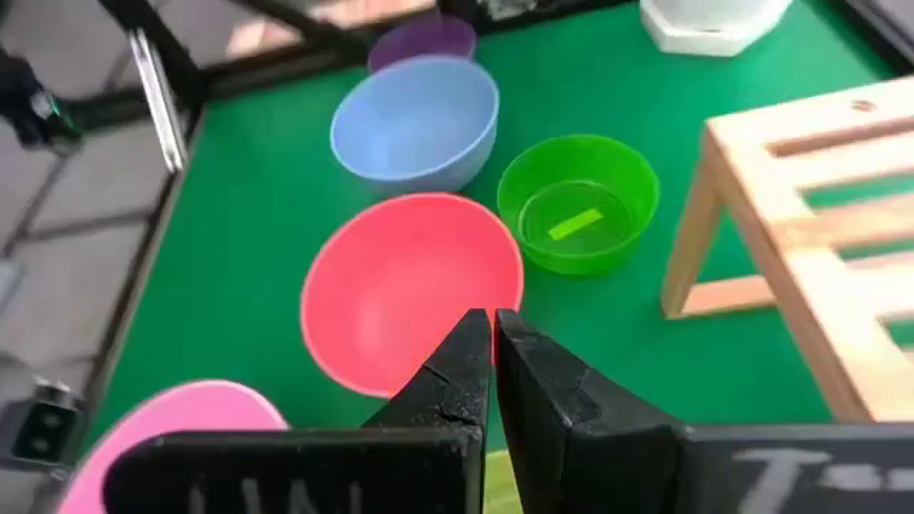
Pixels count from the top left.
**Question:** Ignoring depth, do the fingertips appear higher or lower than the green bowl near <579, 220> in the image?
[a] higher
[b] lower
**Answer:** [b]

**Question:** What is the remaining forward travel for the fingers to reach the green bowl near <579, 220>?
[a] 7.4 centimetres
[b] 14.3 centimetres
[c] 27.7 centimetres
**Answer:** [c]

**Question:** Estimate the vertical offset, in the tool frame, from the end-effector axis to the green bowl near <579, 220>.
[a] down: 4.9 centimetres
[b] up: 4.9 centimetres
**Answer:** [a]

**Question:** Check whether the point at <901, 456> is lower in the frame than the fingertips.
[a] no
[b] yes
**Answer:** [b]

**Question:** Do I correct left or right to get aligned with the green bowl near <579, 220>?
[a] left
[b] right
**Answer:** [b]

